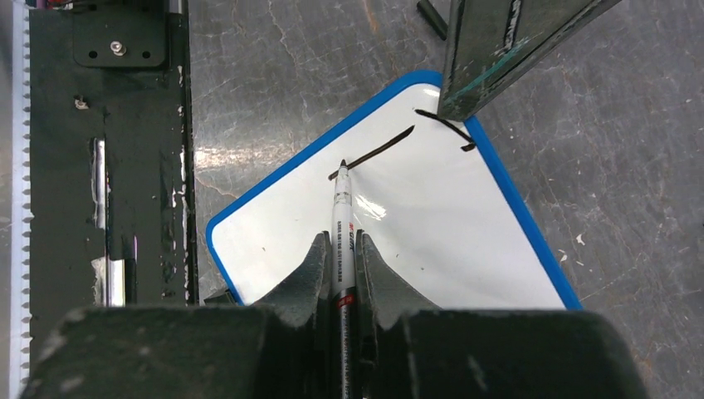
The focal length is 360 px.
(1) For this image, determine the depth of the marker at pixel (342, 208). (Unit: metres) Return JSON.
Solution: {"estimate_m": 0.157}
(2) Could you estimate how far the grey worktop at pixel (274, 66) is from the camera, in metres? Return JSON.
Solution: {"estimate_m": 0.317}
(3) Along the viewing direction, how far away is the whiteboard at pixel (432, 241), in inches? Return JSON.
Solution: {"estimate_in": 7.3}
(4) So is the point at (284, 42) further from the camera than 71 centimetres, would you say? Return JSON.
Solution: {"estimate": false}
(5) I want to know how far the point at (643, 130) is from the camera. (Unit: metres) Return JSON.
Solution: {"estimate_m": 0.365}
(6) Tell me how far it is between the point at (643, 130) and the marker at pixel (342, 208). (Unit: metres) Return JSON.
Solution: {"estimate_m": 0.376}
